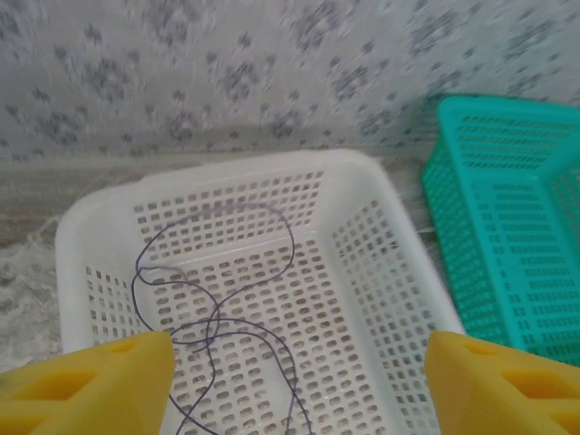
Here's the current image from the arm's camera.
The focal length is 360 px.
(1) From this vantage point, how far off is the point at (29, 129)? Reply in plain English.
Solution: From the viewpoint of this photo, the point at (29, 129) is 341 millimetres away.
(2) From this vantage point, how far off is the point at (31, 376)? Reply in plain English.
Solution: From the viewpoint of this photo, the point at (31, 376) is 68 millimetres away.
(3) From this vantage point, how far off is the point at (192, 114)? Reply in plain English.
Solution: From the viewpoint of this photo, the point at (192, 114) is 368 millimetres away.
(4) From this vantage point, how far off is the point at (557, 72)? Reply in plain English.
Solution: From the viewpoint of this photo, the point at (557, 72) is 419 millimetres away.
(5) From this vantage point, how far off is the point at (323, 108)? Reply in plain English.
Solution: From the viewpoint of this photo, the point at (323, 108) is 399 millimetres away.
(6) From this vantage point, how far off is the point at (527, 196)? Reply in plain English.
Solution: From the viewpoint of this photo, the point at (527, 196) is 489 millimetres away.
